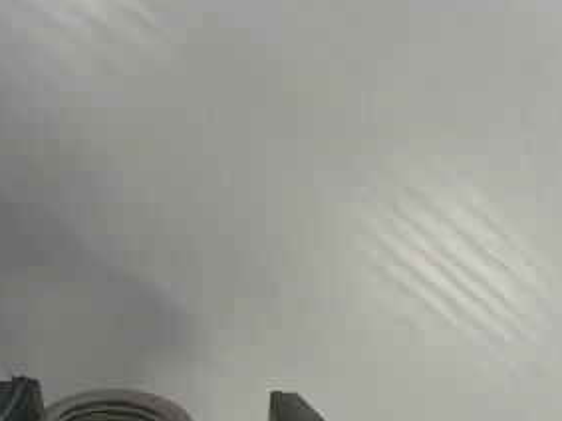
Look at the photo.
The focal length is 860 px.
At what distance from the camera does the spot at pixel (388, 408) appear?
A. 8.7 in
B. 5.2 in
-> A
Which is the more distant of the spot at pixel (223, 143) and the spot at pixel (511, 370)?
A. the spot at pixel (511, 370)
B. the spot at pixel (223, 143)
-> A
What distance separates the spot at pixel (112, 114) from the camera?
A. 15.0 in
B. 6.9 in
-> B
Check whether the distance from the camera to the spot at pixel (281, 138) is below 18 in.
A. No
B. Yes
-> B
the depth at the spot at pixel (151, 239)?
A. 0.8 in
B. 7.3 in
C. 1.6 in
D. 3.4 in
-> B
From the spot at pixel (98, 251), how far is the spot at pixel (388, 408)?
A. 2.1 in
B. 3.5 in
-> B
